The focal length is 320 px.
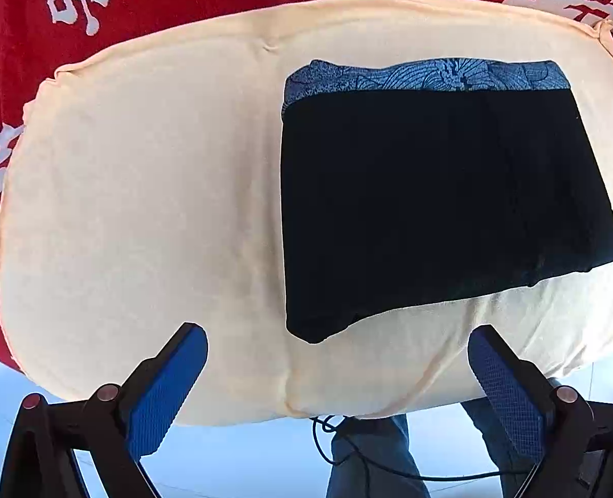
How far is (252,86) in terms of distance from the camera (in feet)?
1.09

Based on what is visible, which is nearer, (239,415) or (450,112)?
(450,112)

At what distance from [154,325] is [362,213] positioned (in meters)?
0.24

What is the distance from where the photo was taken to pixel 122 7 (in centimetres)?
28.7

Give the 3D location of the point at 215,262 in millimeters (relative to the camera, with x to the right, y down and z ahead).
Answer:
(-90, 14, 303)

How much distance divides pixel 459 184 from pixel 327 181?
9.5 cm

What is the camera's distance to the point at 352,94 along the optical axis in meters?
0.22

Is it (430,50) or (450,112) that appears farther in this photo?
(430,50)

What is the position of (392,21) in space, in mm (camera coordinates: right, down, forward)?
(104, -288, 313)

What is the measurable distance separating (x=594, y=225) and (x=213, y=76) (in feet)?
1.40

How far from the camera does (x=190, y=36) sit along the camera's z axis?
343 mm

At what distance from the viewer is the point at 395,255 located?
20.3 cm

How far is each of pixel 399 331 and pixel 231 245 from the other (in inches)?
7.04

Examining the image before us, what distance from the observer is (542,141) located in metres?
0.19

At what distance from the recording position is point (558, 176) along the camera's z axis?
185 millimetres

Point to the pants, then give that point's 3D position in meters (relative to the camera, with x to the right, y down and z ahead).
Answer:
(440, 193), at (0.093, -0.039, 0.202)

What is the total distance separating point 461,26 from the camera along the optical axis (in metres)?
0.30
